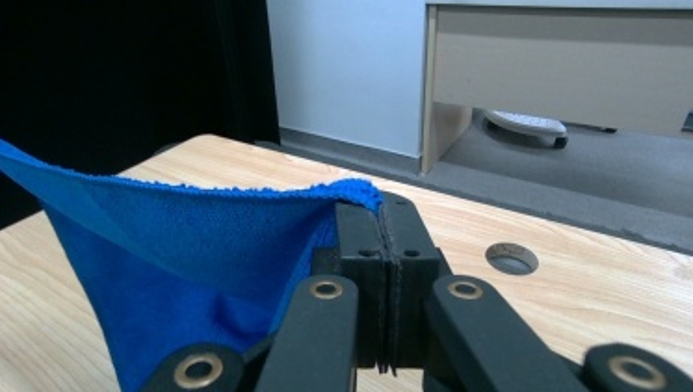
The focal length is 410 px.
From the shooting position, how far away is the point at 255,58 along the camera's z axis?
165.1cm

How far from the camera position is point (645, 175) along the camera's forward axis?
1.617 m

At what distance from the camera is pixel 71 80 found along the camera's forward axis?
49.02 inches

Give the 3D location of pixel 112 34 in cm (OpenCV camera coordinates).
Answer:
(-77.6, -53.6, 131.1)

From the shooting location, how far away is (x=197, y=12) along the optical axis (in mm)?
1548

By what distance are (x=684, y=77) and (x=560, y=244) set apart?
107.9cm

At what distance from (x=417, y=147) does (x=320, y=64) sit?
554mm

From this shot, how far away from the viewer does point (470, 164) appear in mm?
1769

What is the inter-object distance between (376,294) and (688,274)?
438 mm

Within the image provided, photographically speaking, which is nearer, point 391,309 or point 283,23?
point 391,309

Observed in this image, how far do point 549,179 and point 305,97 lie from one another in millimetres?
1106

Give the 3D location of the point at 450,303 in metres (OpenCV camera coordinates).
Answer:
(0.017, 0.018, 0.066)

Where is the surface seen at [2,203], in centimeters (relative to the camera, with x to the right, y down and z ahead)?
(-106.7, 2.3, 121.3)

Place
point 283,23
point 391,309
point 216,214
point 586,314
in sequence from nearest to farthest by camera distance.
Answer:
point 391,309
point 216,214
point 586,314
point 283,23

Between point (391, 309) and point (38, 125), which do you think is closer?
point (391, 309)

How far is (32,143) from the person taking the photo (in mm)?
1202

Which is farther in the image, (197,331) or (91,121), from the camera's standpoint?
(91,121)

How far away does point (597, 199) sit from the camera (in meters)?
1.497

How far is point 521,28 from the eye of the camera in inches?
51.22

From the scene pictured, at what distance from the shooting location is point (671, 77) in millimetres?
1154

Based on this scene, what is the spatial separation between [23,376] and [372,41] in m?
1.500

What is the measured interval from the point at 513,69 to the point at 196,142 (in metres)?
1.121

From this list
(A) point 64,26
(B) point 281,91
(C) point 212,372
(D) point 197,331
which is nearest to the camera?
(C) point 212,372
